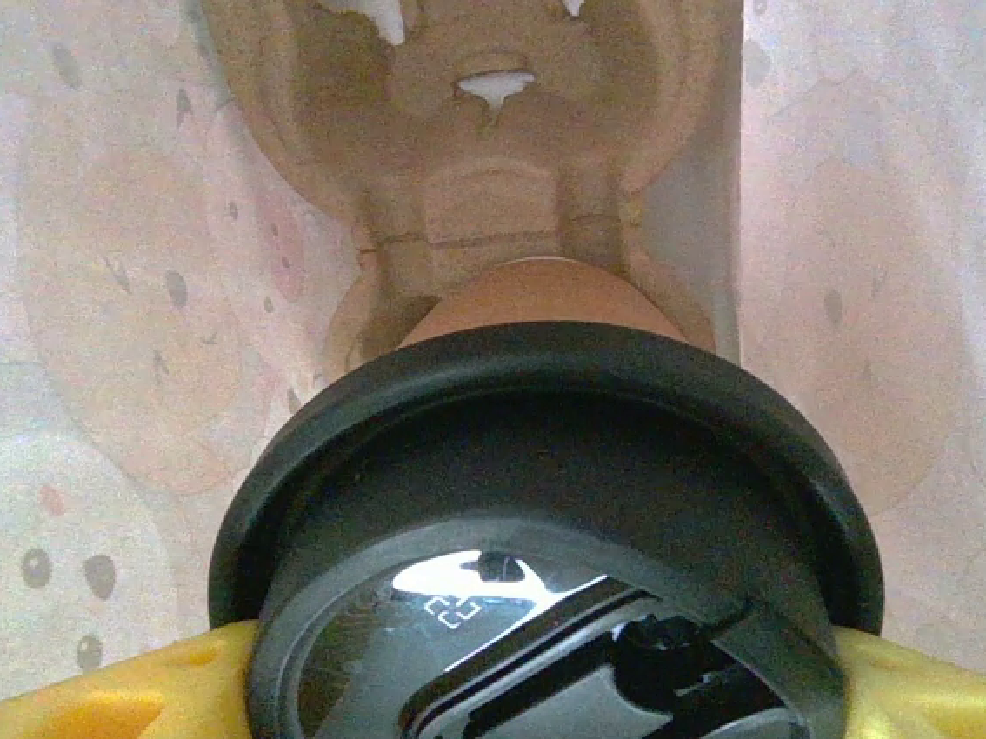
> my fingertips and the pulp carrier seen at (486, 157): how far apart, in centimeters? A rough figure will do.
Around 11 cm to the pulp carrier seen at (486, 157).
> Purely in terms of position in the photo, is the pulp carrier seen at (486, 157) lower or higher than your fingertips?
In the photo, the pulp carrier seen at (486, 157) appears higher than the fingertips.
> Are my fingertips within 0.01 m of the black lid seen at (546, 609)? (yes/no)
no
